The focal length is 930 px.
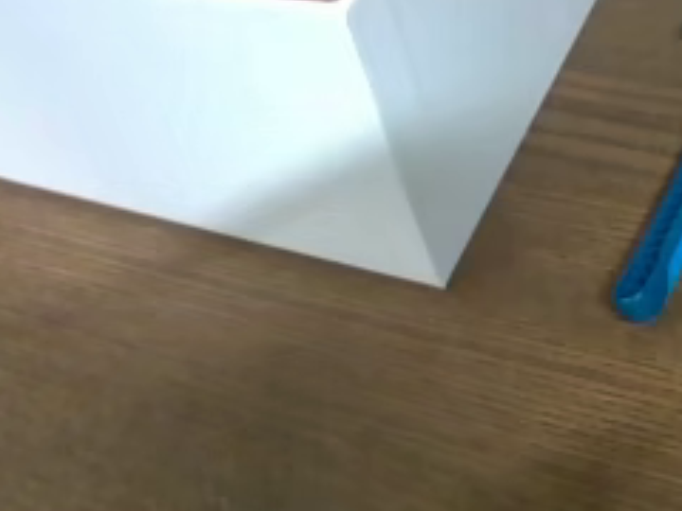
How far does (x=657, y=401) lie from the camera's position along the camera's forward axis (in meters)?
0.21

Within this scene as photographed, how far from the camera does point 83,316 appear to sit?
0.954 feet

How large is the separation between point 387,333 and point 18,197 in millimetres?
151

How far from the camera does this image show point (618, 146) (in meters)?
0.27

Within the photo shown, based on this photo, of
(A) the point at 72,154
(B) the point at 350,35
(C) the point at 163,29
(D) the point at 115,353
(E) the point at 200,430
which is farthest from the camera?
(A) the point at 72,154

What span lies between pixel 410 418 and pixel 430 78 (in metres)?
0.08

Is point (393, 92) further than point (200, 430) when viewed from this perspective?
No

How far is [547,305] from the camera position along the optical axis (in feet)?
0.79

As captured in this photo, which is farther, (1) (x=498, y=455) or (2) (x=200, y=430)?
(2) (x=200, y=430)

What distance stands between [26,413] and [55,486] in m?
0.03

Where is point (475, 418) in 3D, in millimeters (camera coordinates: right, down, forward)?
(34, 41, 227)

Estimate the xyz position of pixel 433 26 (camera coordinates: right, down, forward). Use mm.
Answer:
(22, -53, 218)

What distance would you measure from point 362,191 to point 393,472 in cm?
7.0

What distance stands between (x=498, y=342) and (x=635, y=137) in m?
0.08

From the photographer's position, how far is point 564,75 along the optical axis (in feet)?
0.96

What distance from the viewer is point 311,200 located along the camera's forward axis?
0.25m

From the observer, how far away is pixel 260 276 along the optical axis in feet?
0.92

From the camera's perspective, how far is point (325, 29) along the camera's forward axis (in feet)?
0.62

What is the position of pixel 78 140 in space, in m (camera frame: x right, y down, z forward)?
(-0.074, -0.033, 0.289)

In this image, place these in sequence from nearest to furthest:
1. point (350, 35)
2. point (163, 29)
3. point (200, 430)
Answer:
1. point (350, 35)
2. point (163, 29)
3. point (200, 430)

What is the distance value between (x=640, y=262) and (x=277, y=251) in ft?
0.36

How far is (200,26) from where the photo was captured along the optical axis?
21.0 centimetres

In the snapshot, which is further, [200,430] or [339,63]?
[200,430]
